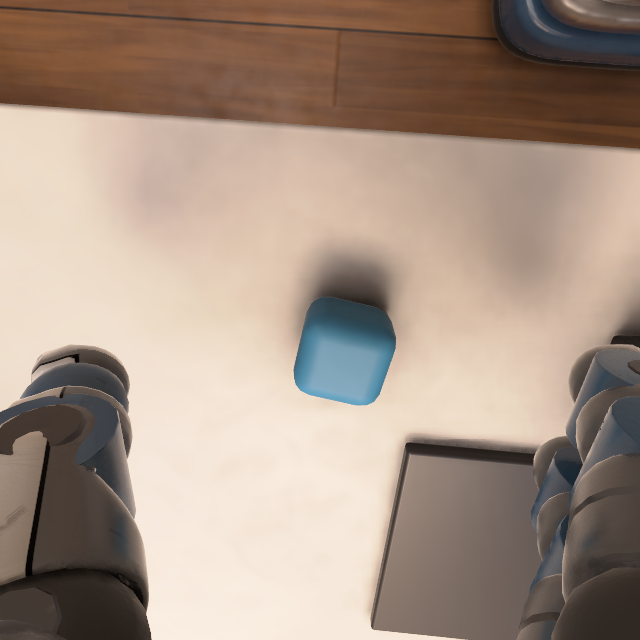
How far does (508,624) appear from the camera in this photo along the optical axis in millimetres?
222

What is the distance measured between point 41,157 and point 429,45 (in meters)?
0.817

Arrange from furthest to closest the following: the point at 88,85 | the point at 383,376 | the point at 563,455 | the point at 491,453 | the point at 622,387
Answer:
the point at 88,85
the point at 491,453
the point at 383,376
the point at 563,455
the point at 622,387

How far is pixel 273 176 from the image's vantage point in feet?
0.452

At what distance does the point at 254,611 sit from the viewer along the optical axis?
0.802 feet

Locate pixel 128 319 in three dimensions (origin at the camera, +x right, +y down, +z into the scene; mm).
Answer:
(-82, 0, 165)

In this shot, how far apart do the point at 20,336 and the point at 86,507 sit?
0.149m

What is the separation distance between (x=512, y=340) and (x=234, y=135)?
13.3 centimetres

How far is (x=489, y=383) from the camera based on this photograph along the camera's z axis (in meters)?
0.167

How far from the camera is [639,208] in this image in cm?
13.5

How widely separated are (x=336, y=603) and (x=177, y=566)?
9.9 centimetres

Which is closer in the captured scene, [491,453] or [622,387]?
[622,387]

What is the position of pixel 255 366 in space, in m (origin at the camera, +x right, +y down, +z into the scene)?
(-0.029, 0.021, 0.171)

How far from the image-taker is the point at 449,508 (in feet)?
0.615

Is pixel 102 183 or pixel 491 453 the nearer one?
pixel 102 183

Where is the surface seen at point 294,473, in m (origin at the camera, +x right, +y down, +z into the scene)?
(-0.013, 0.078, 0.195)

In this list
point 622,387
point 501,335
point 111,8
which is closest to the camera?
point 622,387

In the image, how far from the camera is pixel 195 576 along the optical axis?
0.766 ft

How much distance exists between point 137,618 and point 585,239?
166mm

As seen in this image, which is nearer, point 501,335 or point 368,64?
point 501,335

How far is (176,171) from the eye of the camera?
139 millimetres

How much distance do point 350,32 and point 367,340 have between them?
32.35 inches

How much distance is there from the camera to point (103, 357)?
105 mm
